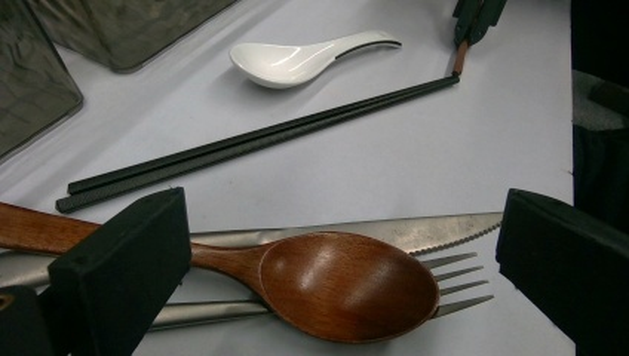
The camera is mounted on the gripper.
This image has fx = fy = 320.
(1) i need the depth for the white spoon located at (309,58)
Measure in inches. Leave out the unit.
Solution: 8.1
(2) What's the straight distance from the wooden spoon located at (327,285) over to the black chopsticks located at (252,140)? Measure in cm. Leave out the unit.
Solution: 8.8
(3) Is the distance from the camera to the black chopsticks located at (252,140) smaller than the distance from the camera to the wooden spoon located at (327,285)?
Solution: no
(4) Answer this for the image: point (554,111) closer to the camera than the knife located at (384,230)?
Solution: no
